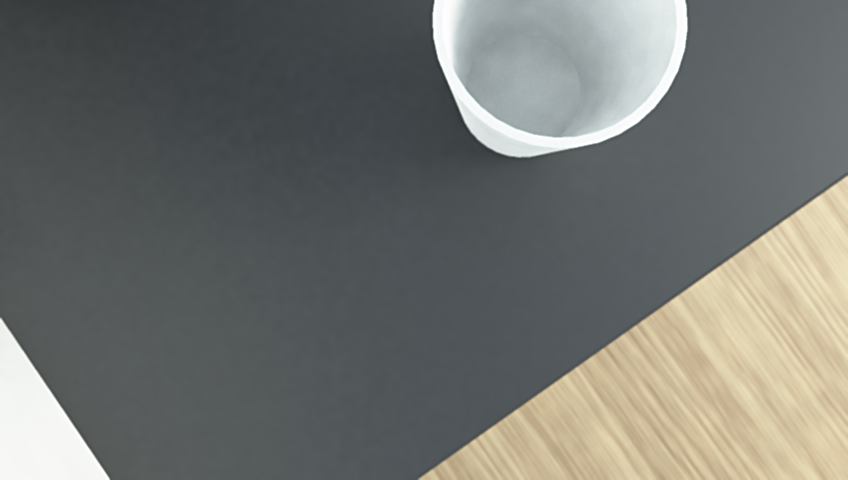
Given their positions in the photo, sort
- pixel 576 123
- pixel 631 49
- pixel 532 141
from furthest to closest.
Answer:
pixel 576 123 → pixel 631 49 → pixel 532 141

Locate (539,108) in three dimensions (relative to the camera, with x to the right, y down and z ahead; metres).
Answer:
(0.050, -0.057, 0.371)

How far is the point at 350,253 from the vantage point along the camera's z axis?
1.221 feet

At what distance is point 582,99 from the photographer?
36.7 centimetres

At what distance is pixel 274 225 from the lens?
37.3 centimetres

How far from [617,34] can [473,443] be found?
2.593 ft

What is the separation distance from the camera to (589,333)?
1.216 ft

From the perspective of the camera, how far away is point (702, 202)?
373 millimetres

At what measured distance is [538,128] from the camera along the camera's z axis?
370 mm

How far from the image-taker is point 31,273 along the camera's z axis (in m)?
0.372

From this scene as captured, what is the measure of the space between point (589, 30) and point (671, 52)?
7.4 cm

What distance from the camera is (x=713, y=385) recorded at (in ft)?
3.418

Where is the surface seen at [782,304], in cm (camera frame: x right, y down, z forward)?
(44.1, 7.9, 104.6)

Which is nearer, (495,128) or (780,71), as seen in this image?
(495,128)

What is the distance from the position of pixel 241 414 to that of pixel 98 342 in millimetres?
70

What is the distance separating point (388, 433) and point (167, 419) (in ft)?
0.316

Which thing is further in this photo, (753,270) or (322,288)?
(753,270)
